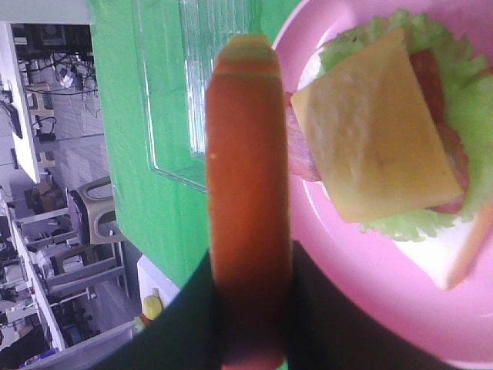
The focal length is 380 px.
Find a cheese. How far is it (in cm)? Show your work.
Pixel: (363, 116)
Opposite edges: (345, 60), (401, 212)
Size in the image = sqrt((401 - 345)**2 + (212 - 60)**2) = 162 px
Physical size ~ 8.6 cm
Depth = focal length * physical size / size in the image = 380 * 8.6 / 162 = 20.2 cm
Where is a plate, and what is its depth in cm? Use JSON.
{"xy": [449, 324], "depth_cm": 20.3}
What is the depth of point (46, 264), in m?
3.014
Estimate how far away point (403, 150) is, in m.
0.185
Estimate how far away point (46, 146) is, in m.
2.762
